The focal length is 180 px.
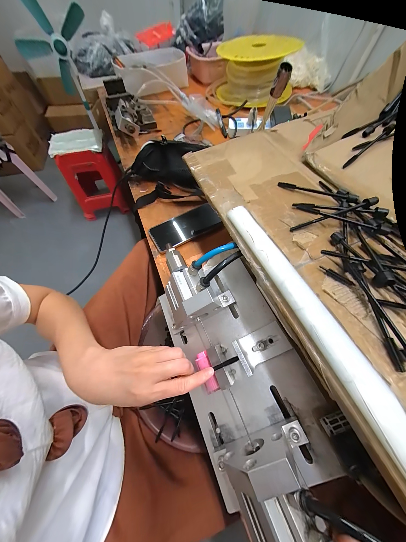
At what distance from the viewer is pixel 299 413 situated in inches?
8.04

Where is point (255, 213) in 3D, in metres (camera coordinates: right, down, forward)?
(0.071, -0.079, 0.239)

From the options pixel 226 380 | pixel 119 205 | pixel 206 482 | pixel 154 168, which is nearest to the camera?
pixel 226 380

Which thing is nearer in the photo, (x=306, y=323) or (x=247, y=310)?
(x=306, y=323)

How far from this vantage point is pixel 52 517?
21.8 centimetres

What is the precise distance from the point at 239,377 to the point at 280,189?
0.272 meters

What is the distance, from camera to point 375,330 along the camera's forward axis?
0.522 ft

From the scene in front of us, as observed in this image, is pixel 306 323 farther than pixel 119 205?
No

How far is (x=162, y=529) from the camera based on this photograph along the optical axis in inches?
10.83

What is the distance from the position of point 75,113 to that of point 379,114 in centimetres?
270.2

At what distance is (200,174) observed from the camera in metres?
0.298

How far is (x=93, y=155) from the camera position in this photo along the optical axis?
1.135 m

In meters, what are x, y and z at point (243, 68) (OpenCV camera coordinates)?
(0.137, -0.679, 0.590)

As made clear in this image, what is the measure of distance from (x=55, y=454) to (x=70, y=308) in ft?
0.636

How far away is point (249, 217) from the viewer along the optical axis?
0.218 meters

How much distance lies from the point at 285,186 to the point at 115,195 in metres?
1.466

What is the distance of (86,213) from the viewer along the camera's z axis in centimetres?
145.4

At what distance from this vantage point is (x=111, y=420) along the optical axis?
1.033 ft

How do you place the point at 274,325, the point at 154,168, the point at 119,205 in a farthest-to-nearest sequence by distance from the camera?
the point at 119,205, the point at 154,168, the point at 274,325

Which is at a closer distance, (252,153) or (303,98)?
(252,153)

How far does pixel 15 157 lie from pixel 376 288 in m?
2.146

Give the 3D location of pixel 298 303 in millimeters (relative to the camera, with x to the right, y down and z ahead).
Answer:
(88, 30, 163)

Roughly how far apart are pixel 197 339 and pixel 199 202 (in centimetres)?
33.5
